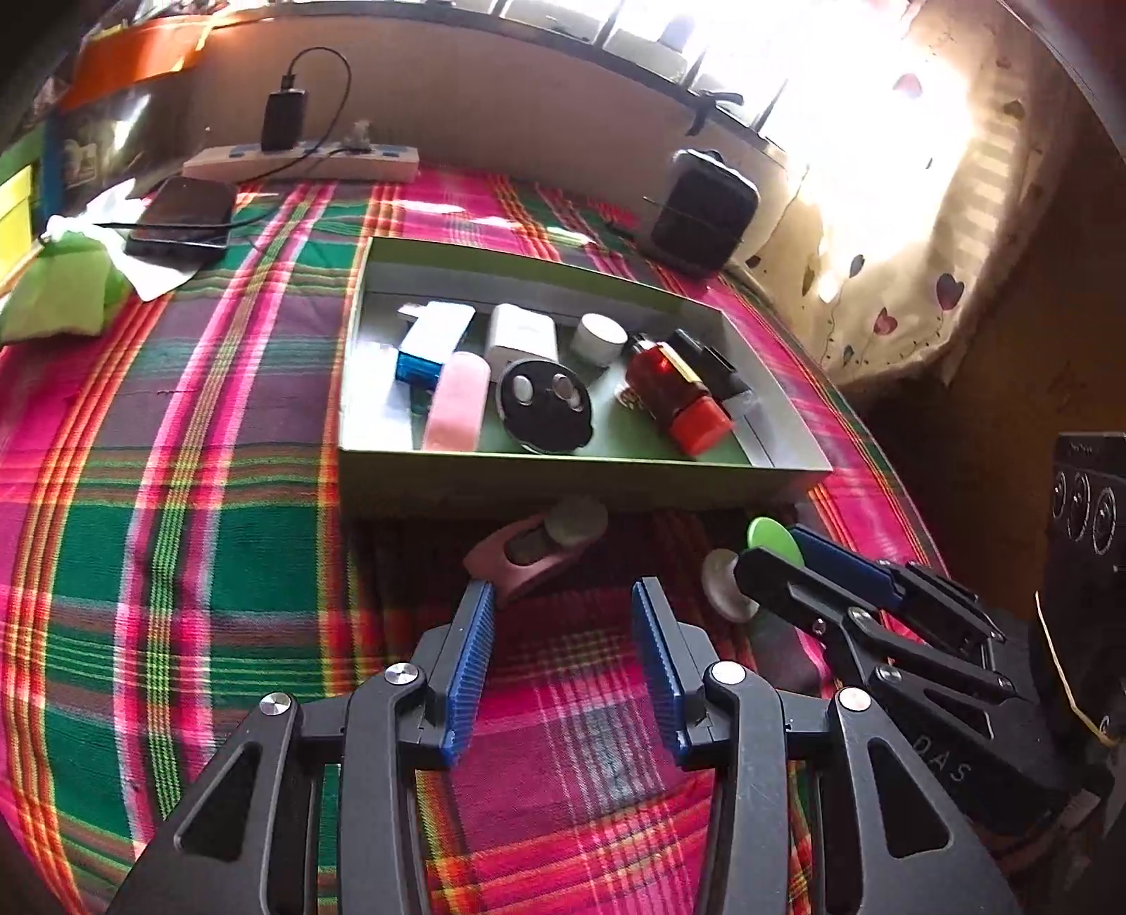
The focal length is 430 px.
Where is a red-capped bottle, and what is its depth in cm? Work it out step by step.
Location: (659, 376)
Edges: (648, 411), (696, 374)
Size in pixels = sqrt((696 - 648)^2 + (411 - 374)^2) = 61 px
Physical size: about 3.1 cm
Distance from the camera = focal length * physical size / size in pixels = 430 * 3.1 / 61 = 21.9 cm
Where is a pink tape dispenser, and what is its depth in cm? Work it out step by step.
Location: (529, 551)
Edges: (524, 519), (556, 573)
Size in pixels = sqrt((556 - 524)^2 + (573 - 519)^2) = 63 px
Physical size: about 2.0 cm
Distance from the camera = focal length * physical size / size in pixels = 430 * 2.0 / 63 = 13.7 cm
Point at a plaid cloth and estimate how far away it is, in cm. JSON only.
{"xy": [220, 369], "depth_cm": 14.2}
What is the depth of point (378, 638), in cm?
11.4
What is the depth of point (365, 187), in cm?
30.0
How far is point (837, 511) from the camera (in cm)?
25.6
